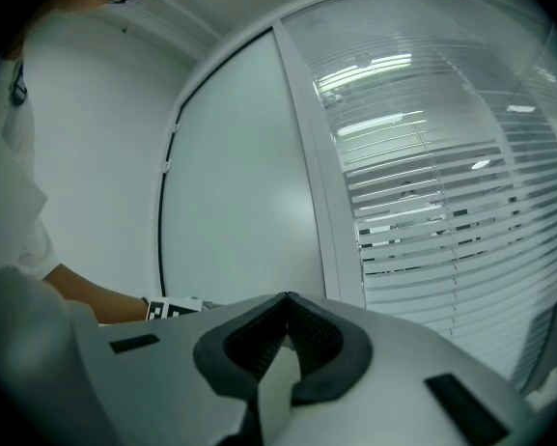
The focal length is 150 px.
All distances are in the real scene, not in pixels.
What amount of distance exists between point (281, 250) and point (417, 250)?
23.4 cm

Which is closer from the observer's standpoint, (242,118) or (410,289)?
(410,289)

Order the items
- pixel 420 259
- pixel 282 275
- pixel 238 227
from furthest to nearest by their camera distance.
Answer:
pixel 238 227, pixel 282 275, pixel 420 259

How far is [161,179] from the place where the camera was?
0.75 meters

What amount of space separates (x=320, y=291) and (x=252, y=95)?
1.932 ft

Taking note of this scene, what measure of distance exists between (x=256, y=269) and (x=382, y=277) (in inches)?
9.81

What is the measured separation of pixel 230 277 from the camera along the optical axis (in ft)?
1.20

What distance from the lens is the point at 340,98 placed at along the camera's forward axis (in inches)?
8.73

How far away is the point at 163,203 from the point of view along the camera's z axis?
2.372 ft

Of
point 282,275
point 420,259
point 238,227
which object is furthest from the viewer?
point 238,227

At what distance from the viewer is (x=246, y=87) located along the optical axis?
1.356ft

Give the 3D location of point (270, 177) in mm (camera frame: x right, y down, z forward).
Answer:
(-18, -102, 315)

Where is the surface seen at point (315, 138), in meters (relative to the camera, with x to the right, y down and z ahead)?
(0.065, -0.155, 0.237)

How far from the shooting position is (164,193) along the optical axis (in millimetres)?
732

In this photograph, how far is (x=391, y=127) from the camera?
17.5 cm

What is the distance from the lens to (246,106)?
394mm

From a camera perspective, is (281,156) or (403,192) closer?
(403,192)

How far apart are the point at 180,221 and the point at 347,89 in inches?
28.01

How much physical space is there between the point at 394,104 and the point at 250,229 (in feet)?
1.28

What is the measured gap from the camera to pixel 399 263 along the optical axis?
16.7 cm

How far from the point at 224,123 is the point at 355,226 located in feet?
1.78

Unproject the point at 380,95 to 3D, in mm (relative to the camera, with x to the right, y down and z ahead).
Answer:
(188, -241, 180)

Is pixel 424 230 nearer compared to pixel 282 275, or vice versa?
pixel 424 230
